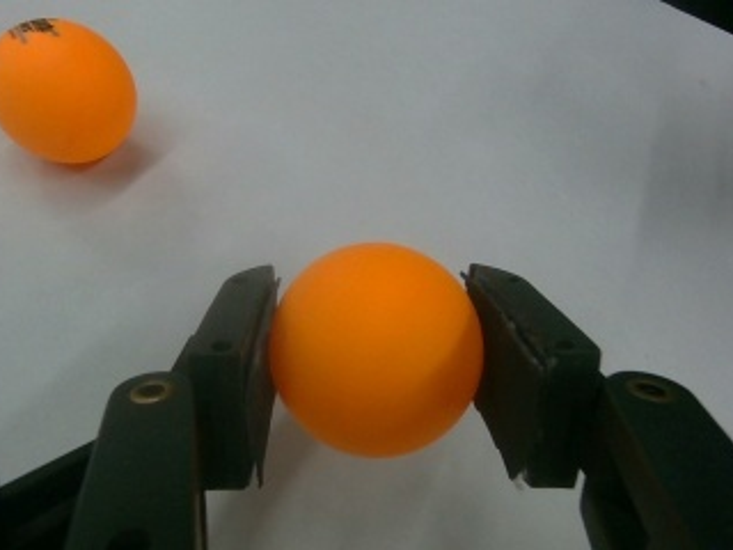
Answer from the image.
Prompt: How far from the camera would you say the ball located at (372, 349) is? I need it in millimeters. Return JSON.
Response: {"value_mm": 70}

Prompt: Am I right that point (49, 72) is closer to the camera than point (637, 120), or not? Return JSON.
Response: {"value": true}

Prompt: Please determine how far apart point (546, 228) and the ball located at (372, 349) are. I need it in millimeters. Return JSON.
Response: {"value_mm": 146}

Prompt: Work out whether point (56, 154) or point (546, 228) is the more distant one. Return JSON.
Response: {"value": "point (546, 228)"}

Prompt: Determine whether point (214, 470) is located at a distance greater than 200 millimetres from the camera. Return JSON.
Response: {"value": false}

